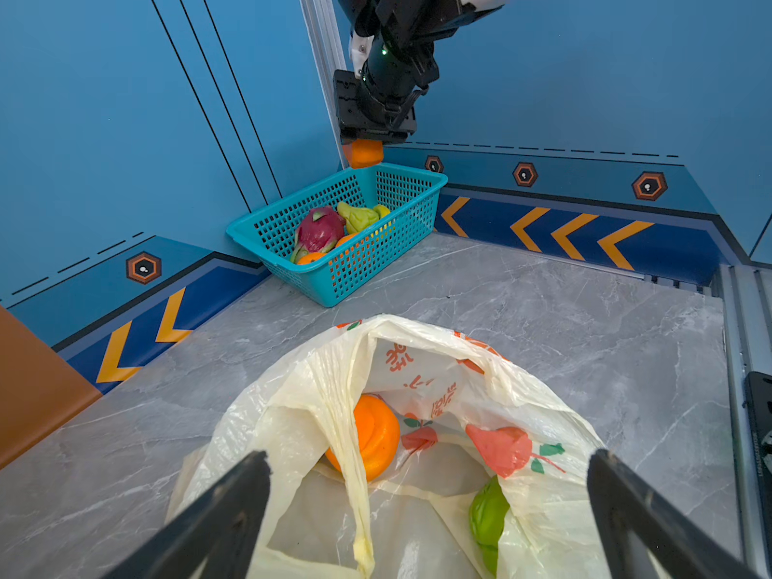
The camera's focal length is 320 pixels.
**to point at the plastic bag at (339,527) how must the gripper move in left right and up down
In cm, please.**
left 8.1 cm, then down 23.6 cm

**For alignment with the orange at (374,417), is a rightward move of the end effector required? (Y/N)**
N

**In the picture from the camera on the wrist, what's the up/down difference between the green fruit at (490,505) and the gripper's direction line (cm)?**
down 16.5 cm

**On which side, left or right, of the fingers is the green fruit at (490,505)?**
right

**How far is it, along the gripper's heading, from the fingertips to the orange at (374,417) (cm)?**
17.5 cm

